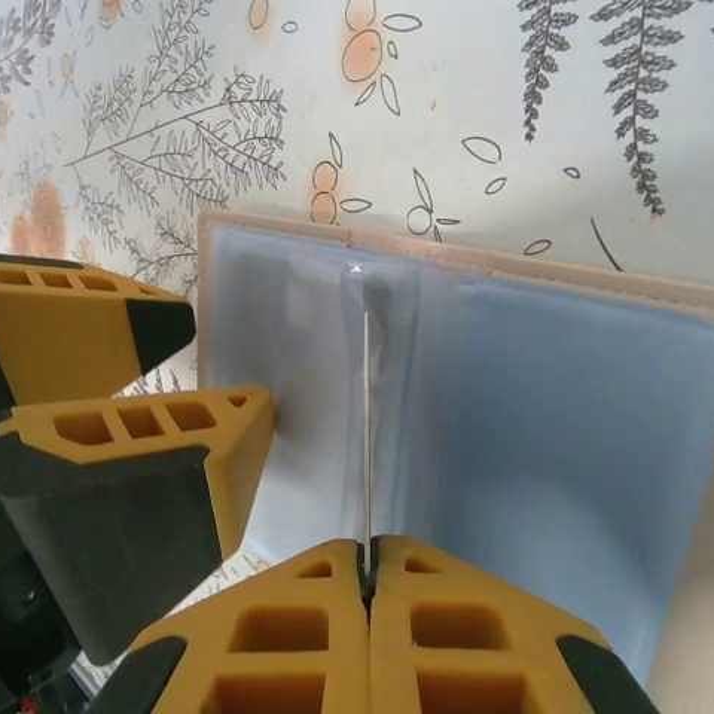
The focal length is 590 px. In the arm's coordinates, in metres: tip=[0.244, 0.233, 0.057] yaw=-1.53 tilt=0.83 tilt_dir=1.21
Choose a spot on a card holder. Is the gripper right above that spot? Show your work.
Card holder: pixel (588, 402)
Going straight down, the gripper lands at: (515, 491)
Error right in the picture ≈ 0.015 m
Error up in the picture ≈ 0.021 m
Picture right, in the arm's axes = (cos(yaw), sin(yaw)) = (cos(-1.53), sin(-1.53)) = (0.041, -0.999)
Picture up, in the arm's axes = (-sin(yaw), cos(yaw)) = (0.999, 0.041)
Move = error right × picture right + error up × picture up = 0.015 × (0.041, -0.999) + 0.021 × (0.999, 0.041) = (0.022, -0.014) m
Target = tip + move = (0.244, 0.233) + (0.022, -0.014) = (0.266, 0.219) m
Length of the move = √(0.022² + (-0.014)²) = 0.026 m
Lined up (within 0.02 m)? 0.026 ≥ 0.02, so no
